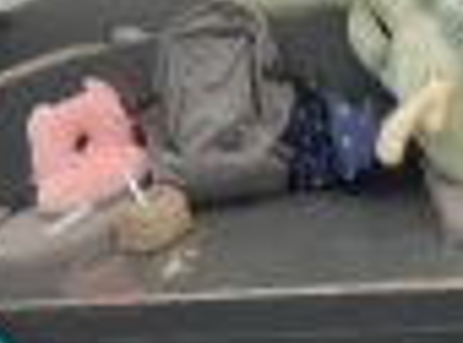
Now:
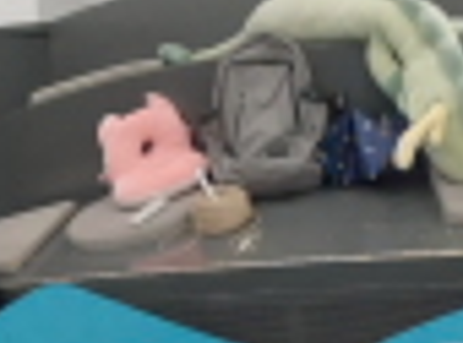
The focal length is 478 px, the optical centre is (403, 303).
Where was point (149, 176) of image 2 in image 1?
[78, 178]
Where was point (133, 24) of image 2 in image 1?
[94, 8]
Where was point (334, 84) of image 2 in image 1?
[306, 62]
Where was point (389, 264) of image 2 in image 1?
[367, 299]
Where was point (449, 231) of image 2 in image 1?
[452, 251]
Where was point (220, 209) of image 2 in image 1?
[150, 219]
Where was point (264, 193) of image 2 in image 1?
[210, 197]
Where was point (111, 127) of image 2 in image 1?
[42, 119]
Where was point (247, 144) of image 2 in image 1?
[192, 135]
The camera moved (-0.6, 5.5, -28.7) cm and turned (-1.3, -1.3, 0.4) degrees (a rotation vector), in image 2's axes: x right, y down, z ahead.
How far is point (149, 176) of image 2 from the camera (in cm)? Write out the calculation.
In image 1: (78, 178)
Lens distortion: too large to triangulate
Depth by eye: about 112.8 cm
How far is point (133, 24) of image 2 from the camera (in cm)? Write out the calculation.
In image 1: (94, 8)
Lens distortion: too large to triangulate
Depth by eye: about 149.1 cm
